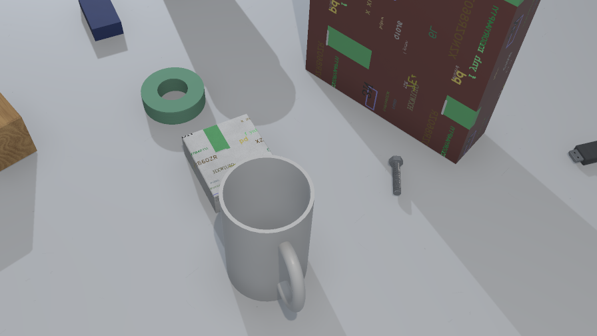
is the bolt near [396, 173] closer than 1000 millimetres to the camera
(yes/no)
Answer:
yes
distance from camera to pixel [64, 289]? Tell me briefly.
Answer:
Somewhere near 542 millimetres.
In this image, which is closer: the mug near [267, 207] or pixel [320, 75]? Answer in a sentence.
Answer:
It's the mug near [267, 207].
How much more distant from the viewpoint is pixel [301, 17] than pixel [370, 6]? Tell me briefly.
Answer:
Something like 185 millimetres.
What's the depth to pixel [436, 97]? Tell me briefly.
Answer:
Estimated at 602 millimetres.
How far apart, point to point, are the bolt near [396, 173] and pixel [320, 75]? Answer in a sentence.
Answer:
It comes to 157 millimetres.
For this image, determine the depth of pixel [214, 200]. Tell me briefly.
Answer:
About 577 millimetres from the camera.
